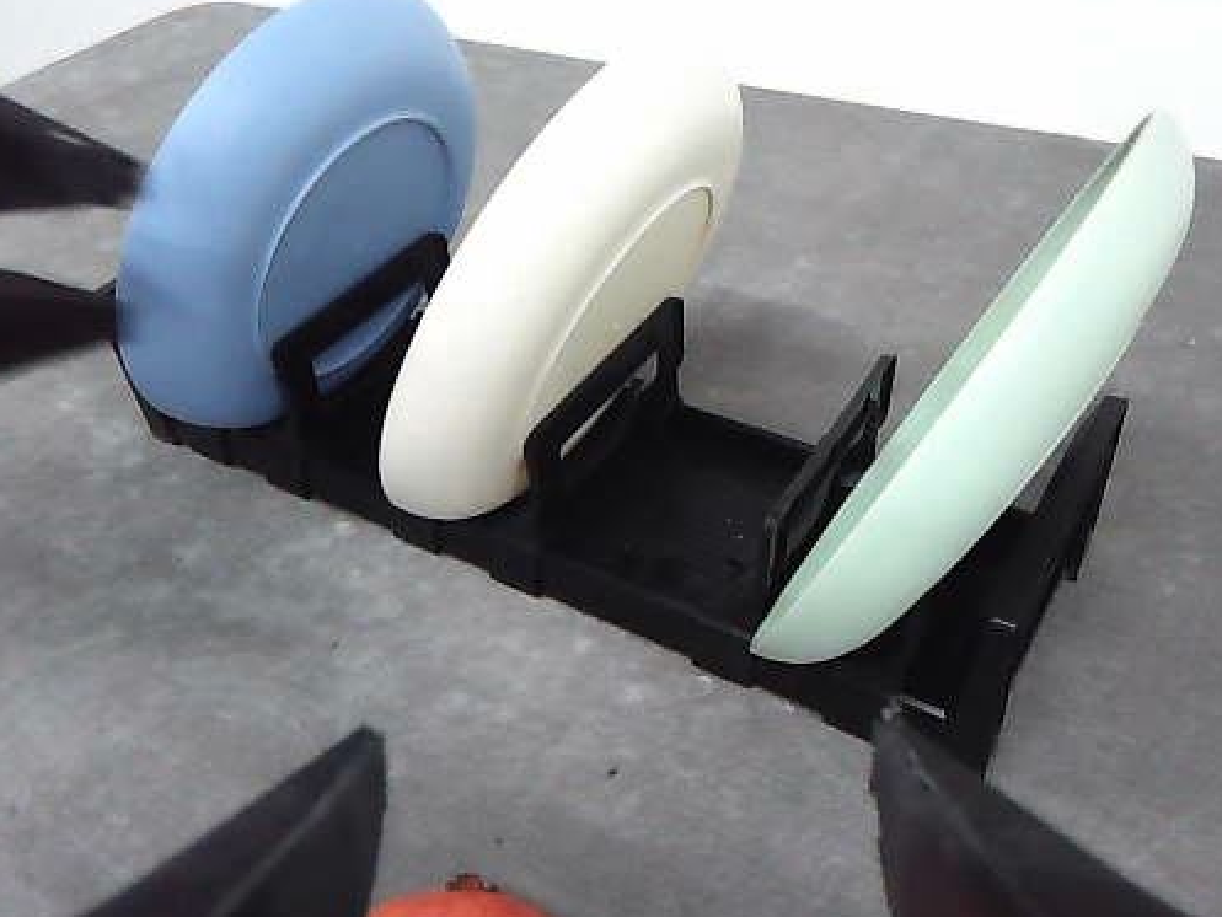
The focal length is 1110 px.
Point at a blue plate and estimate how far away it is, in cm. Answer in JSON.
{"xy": [318, 153], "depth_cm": 39.4}
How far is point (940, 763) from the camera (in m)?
0.12
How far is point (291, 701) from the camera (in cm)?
40.3
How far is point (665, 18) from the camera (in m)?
0.78
